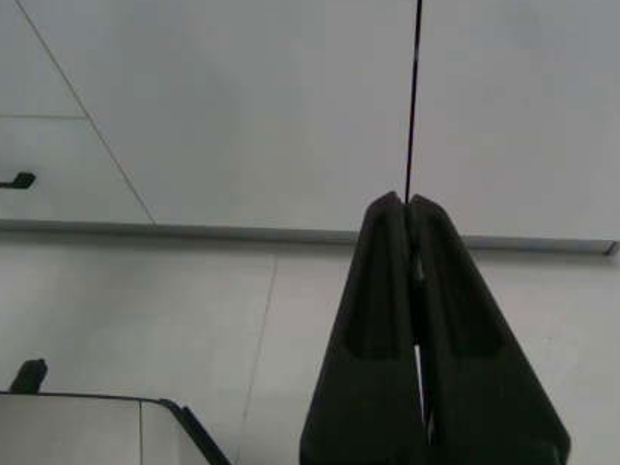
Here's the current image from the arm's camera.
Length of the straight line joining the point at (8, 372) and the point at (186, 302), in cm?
Close to 25.5 centimetres.
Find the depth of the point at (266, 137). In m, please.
The point at (266, 137) sits about 0.575 metres away.
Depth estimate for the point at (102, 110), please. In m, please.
Depth: 0.584 metres.
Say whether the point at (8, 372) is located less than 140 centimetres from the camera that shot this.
Yes.
